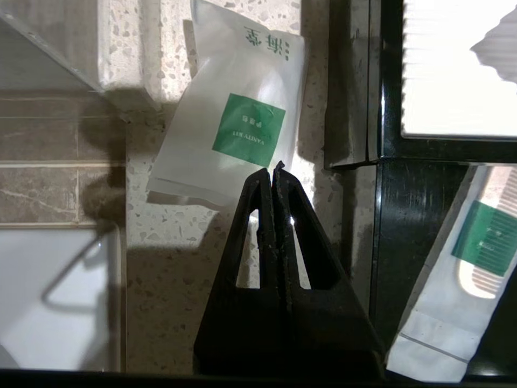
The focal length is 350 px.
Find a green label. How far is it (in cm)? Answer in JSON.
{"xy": [247, 129], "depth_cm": 16.5}
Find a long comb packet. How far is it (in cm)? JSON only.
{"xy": [468, 269], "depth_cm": 16.8}
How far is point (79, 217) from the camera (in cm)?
43.4
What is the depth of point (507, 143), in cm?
11.9
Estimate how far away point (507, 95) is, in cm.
12.0
